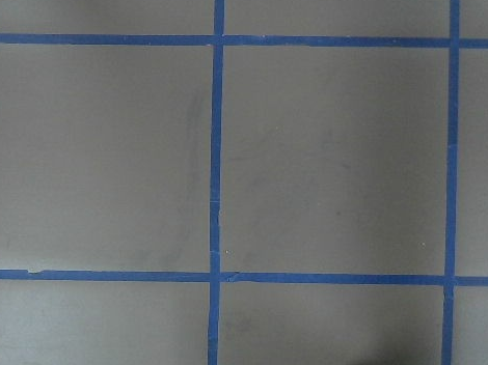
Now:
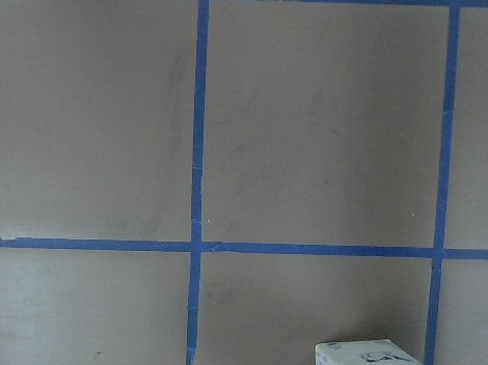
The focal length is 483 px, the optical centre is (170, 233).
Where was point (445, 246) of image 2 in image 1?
[456, 273]
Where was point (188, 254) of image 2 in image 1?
[207, 284]
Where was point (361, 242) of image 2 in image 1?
[375, 270]
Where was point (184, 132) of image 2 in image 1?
[202, 168]
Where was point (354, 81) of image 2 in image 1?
[362, 118]
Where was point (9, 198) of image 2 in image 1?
[36, 233]
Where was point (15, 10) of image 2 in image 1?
[42, 58]
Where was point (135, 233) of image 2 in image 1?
[156, 265]
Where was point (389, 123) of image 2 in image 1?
[397, 157]
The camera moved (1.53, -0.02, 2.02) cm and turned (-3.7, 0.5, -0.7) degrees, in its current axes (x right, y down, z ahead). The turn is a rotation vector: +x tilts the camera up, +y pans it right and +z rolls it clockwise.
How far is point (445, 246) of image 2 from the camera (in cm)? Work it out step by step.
In image 1: (456, 273)
Lens distortion: small
With the camera's turn undone = (456, 273) rotated by (3.7, -0.5, 0.7) degrees = (449, 245)
Parallax in x = 449 − 445 = 4 px, too small to triangulate
Estimated depth ≈ 47.2 cm
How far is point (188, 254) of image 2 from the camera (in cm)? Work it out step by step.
In image 1: (207, 284)
Lens distortion: small
With the camera's turn undone = (207, 284) rotated by (3.7, -0.5, 0.7) degrees = (202, 253)
Parallax in x = 202 − 188 = 14 px
Pixels from centre = 202 − 170 = 32 px
Depth = (focal length × move right − pixels from centre × move ahead) ÷ parallax = (483 × 1.53 − 32 × 2.02) ÷ 14 = (738.99 − 64.64) ÷ 14 = 674.35 ÷ 14 = 48.2 cm
